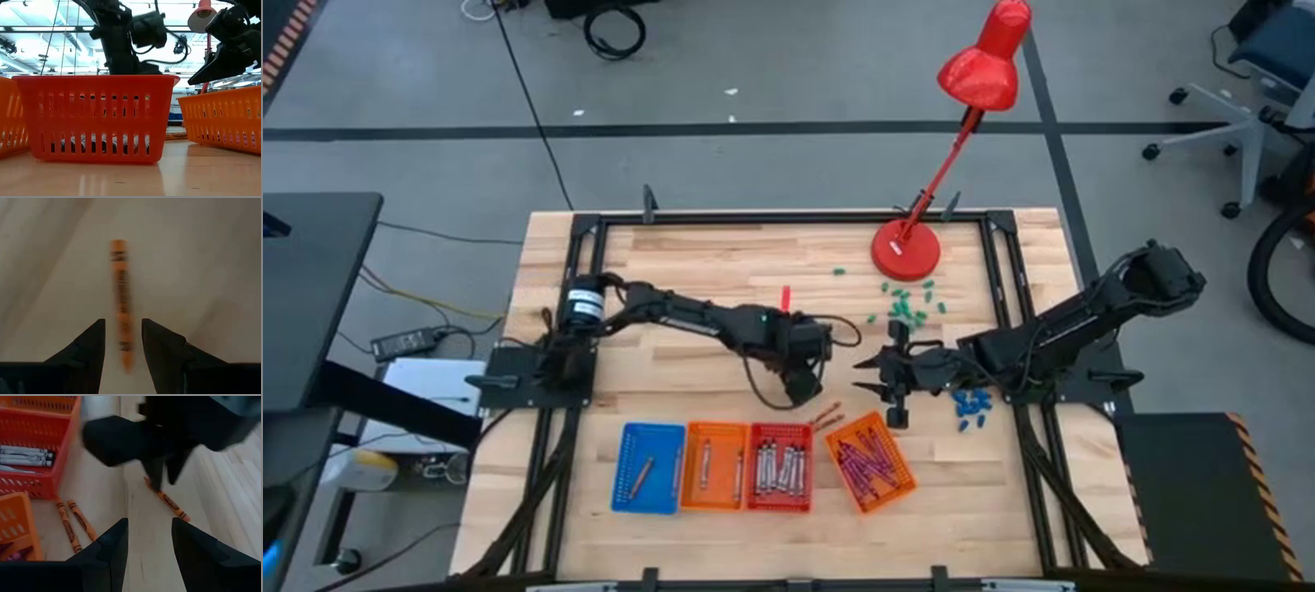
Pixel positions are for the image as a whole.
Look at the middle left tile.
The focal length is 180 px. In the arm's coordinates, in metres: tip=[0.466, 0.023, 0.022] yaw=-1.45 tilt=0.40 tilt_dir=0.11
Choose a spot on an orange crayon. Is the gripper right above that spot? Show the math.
Orange crayon: at (121, 301)
Where the gripper would land: (125, 324)
Gap right in the picture ≈ -0.003 m
Gap up in the picture ≈ 0.016 m
Picture right, in the arm's axes = (cos(yaw), sin(yaw)) = (cos(-1.45), sin(-1.45)) = (0.121, -0.993)
Picture up, in the arm's axes = (-sin(yaw), cos(yaw)) = (0.993, 0.121)
Move = gap right × picture right + gap up × picture up = -0.003 × (0.121, -0.993) + 0.016 × (0.993, 0.121) = (0.016, 0.005) m
Goal = tip + move = (0.466, 0.023) + (0.016, 0.005) = (0.482, 0.028) m
Distance to move = √(0.016² + 0.005²) = 0.017 m
Lined up (within 0.02 m)? 0.017 < 0.02, so yes
